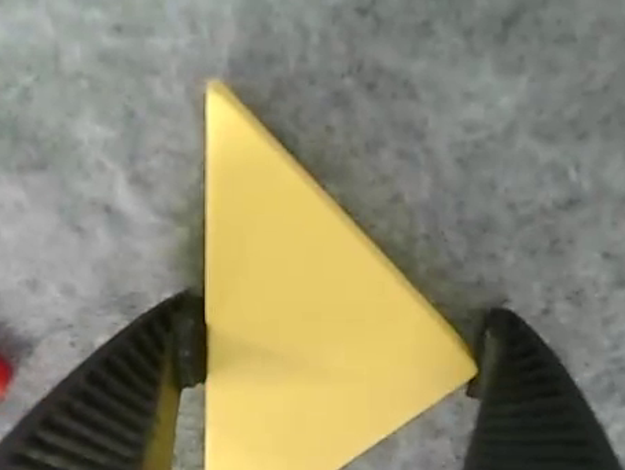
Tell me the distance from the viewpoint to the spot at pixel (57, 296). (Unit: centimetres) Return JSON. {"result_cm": 11.2}
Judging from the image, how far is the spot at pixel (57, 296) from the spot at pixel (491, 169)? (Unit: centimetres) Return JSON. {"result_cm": 7.9}
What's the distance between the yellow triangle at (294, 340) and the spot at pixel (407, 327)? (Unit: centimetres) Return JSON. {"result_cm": 2.0}
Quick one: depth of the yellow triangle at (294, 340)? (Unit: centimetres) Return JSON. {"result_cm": 11.1}
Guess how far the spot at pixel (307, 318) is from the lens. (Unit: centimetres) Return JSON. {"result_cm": 10.9}
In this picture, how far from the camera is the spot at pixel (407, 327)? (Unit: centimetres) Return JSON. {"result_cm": 11.0}
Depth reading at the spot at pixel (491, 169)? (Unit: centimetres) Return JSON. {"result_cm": 10.6}
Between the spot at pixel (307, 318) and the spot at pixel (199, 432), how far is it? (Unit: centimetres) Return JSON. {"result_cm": 3.7}
